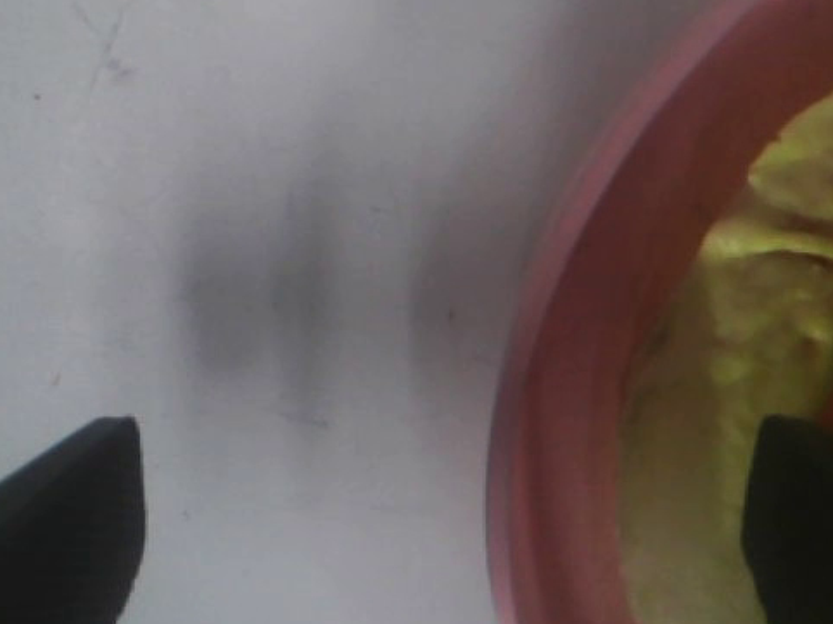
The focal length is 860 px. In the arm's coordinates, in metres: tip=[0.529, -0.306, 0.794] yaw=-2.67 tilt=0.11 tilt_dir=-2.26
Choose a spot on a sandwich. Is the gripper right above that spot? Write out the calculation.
Sandwich: at (761, 305)
Going straight down, the gripper lands at: (424, 358)
Offset right in the picture ≈ 0.051 m
Offset up in the picture ≈ 0.018 m
Picture right, in the arm's axes = (cos(yaw), sin(yaw)) = (cos(-2.67), sin(-2.67)) = (-0.891, -0.454)
Picture up, in the arm's axes = (-sin(yaw), cos(yaw)) = (0.454, -0.891)
Move = offset right × picture right + offset up × picture up = 0.051 × (-0.891, -0.454) + 0.018 × (0.454, -0.891) = (-0.037, -0.039) m
Target = tip + move = (0.529, -0.306) + (-0.037, -0.039) = (0.492, -0.345) m
Distance to move = √((-0.037)² + (-0.039)²) = 0.054 m
Lined up (within 0.02 m)? 0.054 ≥ 0.02, so no
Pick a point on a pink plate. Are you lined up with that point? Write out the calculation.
Pink plate: at (590, 324)
Going straight down, the gripper lands at: (424, 358)
Offset right in the picture ≈ 0.026 m
Offset up in the picture ≈ 0.011 m
Picture right, in the arm's axes = (cos(yaw), sin(yaw)) = (cos(-2.67), sin(-2.67)) = (-0.891, -0.454)
Picture up, in the arm's axes = (-sin(yaw), cos(yaw)) = (0.454, -0.891)
Move = offset right × picture right + offset up × picture up = 0.026 × (-0.891, -0.454) + 0.011 × (0.454, -0.891) = (-0.018, -0.022) m
Target = tip + move = (0.529, -0.306) + (-0.018, -0.022) = (0.511, -0.328) m
Distance to move = √((-0.018)² + (-0.022)²) = 0.028 m
Lined up (within 0.02 m)? 0.028 ≥ 0.02, so no
